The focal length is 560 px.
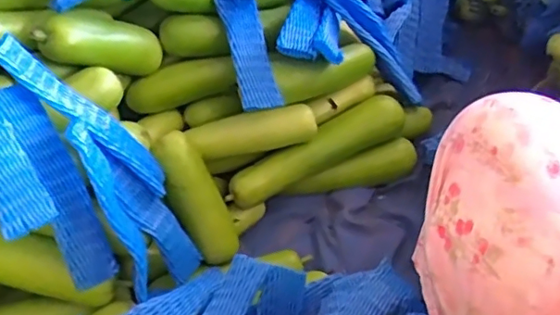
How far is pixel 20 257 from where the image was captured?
0.66m

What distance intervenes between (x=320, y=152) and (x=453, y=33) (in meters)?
0.40

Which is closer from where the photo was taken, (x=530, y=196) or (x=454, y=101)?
(x=530, y=196)

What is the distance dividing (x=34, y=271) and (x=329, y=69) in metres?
0.45

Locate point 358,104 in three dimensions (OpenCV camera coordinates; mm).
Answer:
(115, -78, 817)

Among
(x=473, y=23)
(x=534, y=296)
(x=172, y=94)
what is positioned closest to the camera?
(x=534, y=296)

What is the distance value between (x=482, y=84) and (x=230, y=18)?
1.588 feet

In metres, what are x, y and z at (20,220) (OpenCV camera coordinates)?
(-0.253, 0.062, 0.552)

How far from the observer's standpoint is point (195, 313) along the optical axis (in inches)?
26.39

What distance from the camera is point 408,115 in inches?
33.69

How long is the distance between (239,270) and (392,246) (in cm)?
23.3

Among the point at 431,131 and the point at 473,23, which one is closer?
the point at 431,131

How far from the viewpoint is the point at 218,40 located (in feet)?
2.50

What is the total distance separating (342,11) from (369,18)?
0.133ft

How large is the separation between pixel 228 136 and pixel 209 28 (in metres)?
0.15

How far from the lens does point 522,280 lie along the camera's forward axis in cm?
40.3

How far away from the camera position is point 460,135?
45.4cm

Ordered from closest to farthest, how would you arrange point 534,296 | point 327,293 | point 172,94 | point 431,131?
point 534,296 < point 327,293 < point 172,94 < point 431,131

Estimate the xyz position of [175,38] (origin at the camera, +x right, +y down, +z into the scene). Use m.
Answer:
(-0.142, -0.162, 0.762)

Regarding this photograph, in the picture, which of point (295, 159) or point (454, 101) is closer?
point (295, 159)

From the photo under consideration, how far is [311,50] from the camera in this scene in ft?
2.34

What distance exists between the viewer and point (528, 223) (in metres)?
0.41

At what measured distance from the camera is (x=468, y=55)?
98.7 cm
